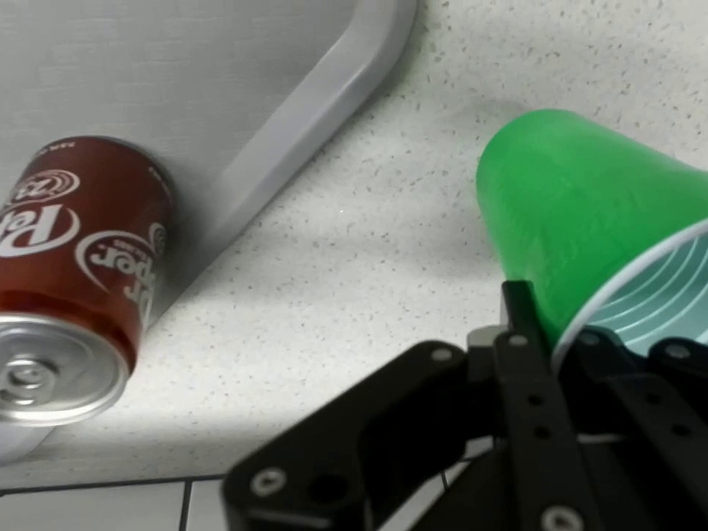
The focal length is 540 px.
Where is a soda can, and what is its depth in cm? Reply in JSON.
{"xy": [54, 290], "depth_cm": 16.2}
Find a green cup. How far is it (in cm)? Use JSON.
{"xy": [633, 244], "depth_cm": 12.6}
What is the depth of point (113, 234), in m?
0.190
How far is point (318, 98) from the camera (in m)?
0.226
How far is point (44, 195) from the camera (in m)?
0.189
